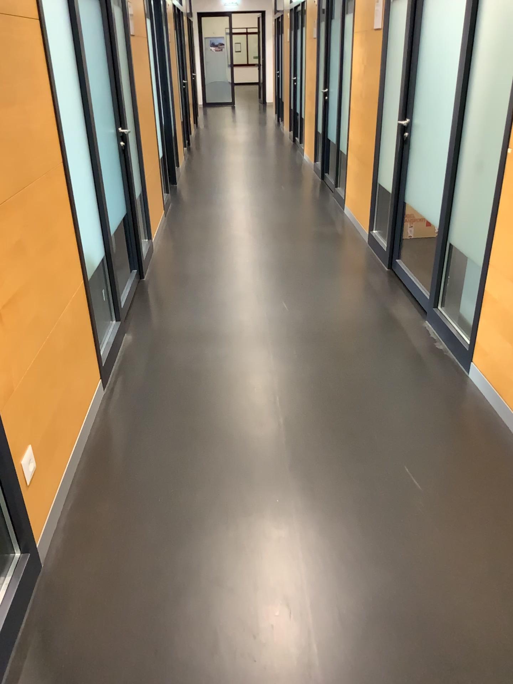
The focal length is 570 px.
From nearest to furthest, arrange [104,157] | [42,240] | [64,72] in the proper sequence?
[42,240], [64,72], [104,157]

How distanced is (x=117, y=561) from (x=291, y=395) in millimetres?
1146

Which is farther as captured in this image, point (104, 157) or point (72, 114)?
point (104, 157)

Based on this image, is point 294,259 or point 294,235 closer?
point 294,259

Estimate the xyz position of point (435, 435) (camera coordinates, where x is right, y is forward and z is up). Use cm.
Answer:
(76, 238, -43)

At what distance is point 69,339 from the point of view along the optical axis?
87.2 inches

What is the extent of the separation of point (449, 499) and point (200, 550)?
0.90m

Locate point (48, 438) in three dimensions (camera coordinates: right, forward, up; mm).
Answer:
(-705, 1927, -353)

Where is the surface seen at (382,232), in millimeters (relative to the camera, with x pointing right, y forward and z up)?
(1042, 4660, 839)

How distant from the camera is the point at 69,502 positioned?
2.06 meters

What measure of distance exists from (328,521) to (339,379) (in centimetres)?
97

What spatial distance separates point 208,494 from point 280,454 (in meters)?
0.36

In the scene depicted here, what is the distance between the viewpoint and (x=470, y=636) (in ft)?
5.13

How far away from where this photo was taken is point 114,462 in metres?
2.27

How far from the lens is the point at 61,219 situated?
219 centimetres

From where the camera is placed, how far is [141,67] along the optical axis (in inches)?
165

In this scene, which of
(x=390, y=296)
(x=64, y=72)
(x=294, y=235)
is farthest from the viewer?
(x=294, y=235)

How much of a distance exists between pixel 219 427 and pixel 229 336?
0.88 meters

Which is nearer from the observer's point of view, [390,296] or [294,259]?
[390,296]

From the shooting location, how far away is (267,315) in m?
3.52

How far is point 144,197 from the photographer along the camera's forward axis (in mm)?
4516

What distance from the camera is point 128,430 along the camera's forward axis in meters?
2.46

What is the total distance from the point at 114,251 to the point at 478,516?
7.72ft
